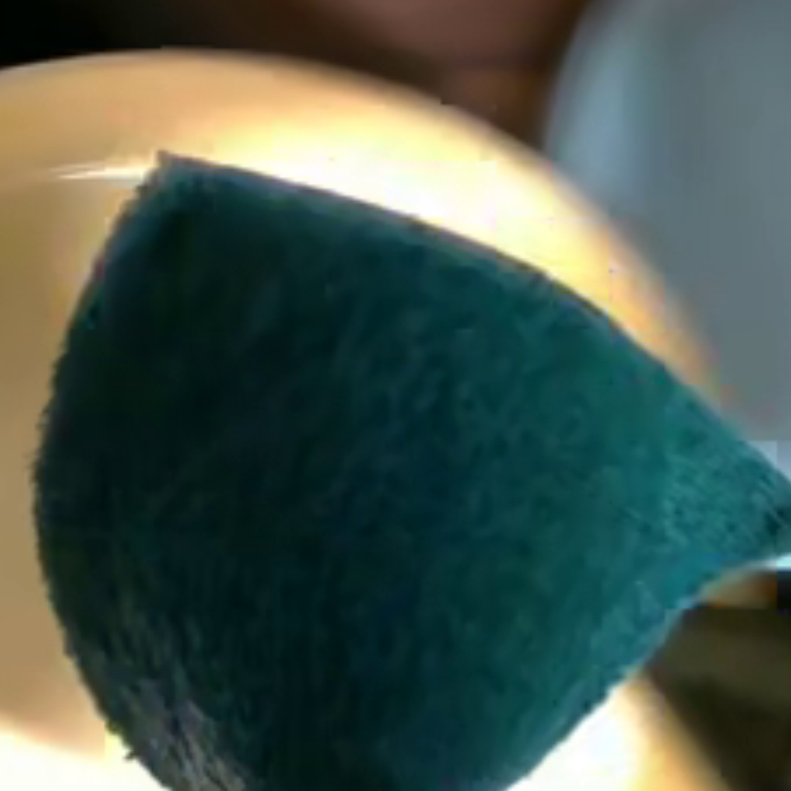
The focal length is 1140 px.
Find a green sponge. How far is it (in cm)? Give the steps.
Location: (393, 498)
Opposite edges: (70, 328), (544, 753)
Size in the image = √((544 − 70)² + (753 − 328)²) = 637 px
Real size ≈ 5.1 cm
Distance from the camera = focal length × real size / size in the image = 1140 × 5.1 / 637 = 9.1 cm
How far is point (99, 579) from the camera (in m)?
0.09
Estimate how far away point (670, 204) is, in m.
0.23
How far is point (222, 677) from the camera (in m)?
0.08
